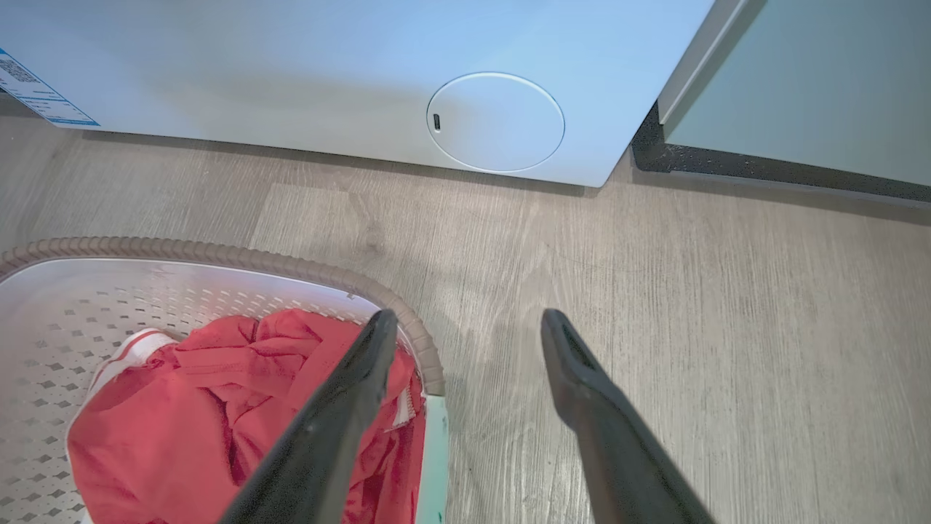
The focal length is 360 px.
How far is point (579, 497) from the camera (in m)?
0.28
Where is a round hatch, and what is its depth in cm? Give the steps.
Position in the image: (494, 121)
Edge pixels: (428, 122), (564, 122)
Apparent size = 564 − 428 = 136 px
True size ≈ 10.7 cm
Depth = focal length × true size / apparent size = 360 × 10.7 / 136 = 28.3 cm
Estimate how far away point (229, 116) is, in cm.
32.2
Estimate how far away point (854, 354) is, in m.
0.32
